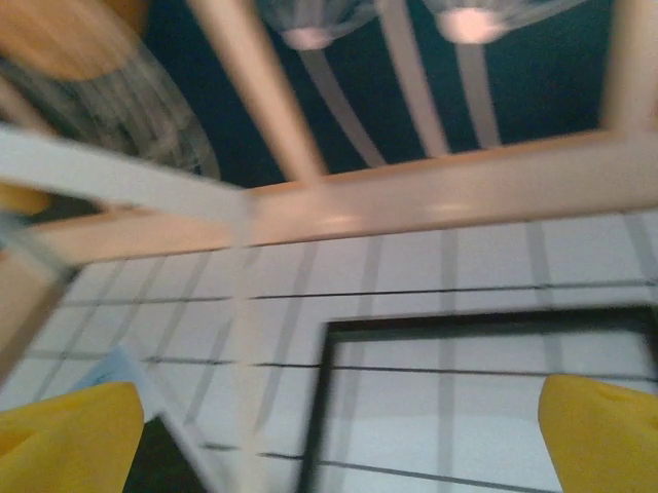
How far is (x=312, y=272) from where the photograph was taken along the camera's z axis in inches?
22.47

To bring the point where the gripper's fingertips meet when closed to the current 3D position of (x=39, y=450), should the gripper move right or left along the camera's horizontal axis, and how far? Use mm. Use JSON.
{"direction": "left", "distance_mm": 48}

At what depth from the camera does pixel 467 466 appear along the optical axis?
0.354m

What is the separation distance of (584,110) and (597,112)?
0.50 inches

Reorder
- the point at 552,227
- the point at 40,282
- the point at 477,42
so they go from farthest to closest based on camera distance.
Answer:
the point at 40,282
the point at 552,227
the point at 477,42

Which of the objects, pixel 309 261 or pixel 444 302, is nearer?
pixel 444 302

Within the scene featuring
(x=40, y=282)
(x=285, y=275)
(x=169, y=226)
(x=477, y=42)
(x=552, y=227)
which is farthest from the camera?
(x=40, y=282)

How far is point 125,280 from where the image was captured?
0.718 metres

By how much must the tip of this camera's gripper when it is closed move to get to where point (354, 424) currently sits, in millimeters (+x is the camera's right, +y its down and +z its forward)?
(24, 143, 320)

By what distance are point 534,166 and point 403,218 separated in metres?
0.168

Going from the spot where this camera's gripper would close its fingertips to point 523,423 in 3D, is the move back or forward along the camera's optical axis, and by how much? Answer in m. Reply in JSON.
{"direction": "forward", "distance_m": 0.267}

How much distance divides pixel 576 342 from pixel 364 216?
0.940ft

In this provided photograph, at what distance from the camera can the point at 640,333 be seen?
14.68 inches

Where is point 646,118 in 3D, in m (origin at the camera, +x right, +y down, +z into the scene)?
(0.302, -0.126, 0.383)

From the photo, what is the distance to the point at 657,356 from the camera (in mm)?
356

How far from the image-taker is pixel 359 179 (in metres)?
0.508

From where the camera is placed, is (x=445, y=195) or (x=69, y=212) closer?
(x=445, y=195)

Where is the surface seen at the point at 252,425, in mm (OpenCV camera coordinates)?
(-85, 195, 451)

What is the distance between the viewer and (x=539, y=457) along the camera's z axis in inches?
13.38

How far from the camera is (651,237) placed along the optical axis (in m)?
0.429

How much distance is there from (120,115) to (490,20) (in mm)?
428

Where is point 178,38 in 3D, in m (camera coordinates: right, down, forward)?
(-0.153, -0.216, 0.410)

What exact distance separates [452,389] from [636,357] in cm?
16.4

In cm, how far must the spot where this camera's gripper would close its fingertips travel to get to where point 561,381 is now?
4.8

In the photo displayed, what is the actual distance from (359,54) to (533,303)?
311mm

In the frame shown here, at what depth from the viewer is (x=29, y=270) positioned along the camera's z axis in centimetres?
77.9

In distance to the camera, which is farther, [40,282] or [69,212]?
[40,282]
